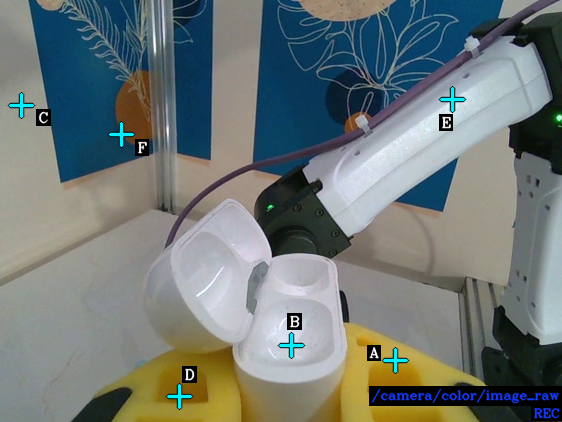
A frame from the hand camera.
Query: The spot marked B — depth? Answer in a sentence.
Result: It's roughly 0.064 m from the lens.
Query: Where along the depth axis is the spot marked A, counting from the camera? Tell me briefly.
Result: About 0.069 m.
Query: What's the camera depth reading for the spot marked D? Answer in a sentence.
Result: I'd estimate 0.070 m.
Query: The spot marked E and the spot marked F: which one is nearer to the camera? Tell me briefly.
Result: Looks like the spot marked E.
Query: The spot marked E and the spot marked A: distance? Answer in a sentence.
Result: I get 0.235 m.
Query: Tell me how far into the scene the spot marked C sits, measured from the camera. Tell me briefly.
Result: Maybe 0.580 m.
